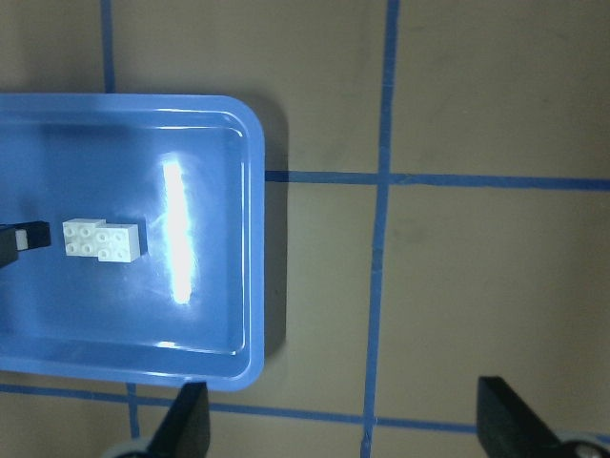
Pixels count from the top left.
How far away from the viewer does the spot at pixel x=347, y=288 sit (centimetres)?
40.9 centimetres.

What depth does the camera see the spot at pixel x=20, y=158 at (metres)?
0.420 metres.

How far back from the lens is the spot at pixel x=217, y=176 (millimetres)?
399 millimetres.

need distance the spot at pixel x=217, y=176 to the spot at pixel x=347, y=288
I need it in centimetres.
15.6 centimetres.

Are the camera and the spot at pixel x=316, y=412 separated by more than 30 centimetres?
Yes.

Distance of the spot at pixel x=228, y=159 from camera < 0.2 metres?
No.

